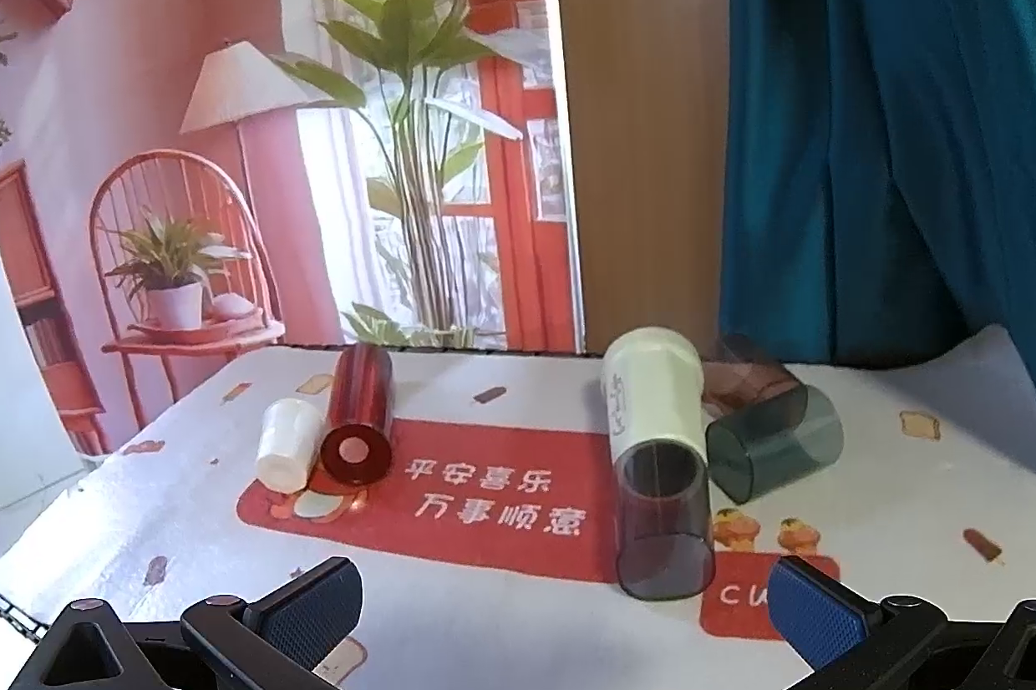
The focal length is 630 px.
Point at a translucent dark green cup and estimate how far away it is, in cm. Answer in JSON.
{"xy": [774, 445], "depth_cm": 43.6}
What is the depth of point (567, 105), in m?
0.758
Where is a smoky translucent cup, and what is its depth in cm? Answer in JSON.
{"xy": [666, 529], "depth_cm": 35.8}
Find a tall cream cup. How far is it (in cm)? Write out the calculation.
Location: (653, 399)
Edges: (605, 400), (701, 395)
Size in pixels = √((701 - 605)² + (400 - 395)²) = 96 px
Actual size ≈ 7.5 cm
Depth = focal length × actual size / size in pixels = 630 × 7.5 / 96 = 49.2 cm
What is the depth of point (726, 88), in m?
0.548
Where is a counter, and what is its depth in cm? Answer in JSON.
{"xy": [1013, 499], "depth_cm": 41.1}
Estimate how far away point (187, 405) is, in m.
0.682
